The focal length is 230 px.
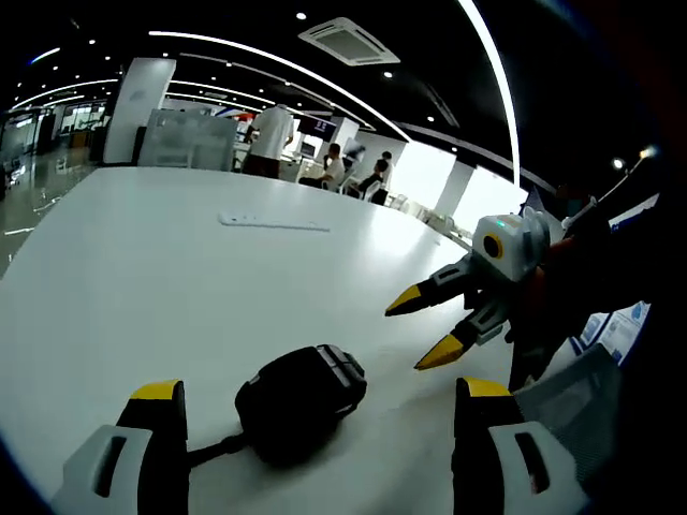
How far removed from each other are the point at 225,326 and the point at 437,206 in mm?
5992

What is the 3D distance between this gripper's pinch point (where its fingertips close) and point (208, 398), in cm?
11.3

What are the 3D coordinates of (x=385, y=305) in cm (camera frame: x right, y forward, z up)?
(8.9, 36.6, -5.5)

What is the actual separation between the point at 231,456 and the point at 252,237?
0.35m

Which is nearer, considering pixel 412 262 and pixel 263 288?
pixel 263 288

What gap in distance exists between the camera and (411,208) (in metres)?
5.01

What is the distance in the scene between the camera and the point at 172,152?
29.31 inches

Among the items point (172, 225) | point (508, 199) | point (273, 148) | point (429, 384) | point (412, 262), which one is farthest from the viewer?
point (508, 199)

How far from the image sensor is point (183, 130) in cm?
73.9

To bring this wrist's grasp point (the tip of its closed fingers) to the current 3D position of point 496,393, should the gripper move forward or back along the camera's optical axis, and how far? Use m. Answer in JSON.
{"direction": "back", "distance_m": 0.043}

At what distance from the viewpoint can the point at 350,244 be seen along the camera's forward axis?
55.6 cm

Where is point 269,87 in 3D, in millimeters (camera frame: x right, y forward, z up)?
(-1690, 4558, 5064)

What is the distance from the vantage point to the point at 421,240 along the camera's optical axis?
3.134 feet

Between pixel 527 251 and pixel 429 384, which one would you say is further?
pixel 429 384

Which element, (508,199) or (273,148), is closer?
(273,148)

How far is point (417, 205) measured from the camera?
495.5 centimetres

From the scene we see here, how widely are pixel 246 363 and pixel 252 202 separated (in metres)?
0.48

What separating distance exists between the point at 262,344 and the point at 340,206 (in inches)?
30.42

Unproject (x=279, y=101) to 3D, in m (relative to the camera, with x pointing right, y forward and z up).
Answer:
(-1.521, 5.173, 4.995)

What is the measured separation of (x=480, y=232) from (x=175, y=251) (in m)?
0.39

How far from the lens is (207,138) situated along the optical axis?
832 millimetres

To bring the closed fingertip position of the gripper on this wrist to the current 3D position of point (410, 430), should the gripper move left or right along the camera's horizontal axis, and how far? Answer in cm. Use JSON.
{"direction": "right", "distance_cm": 7.5}

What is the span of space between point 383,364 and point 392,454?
11.3 cm

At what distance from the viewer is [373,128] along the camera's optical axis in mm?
5691

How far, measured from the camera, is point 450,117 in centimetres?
354.8

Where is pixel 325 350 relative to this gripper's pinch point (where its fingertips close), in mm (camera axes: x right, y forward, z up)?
(-7, 18, 11)

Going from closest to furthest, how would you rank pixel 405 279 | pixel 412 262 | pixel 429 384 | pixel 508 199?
pixel 429 384 < pixel 405 279 < pixel 412 262 < pixel 508 199
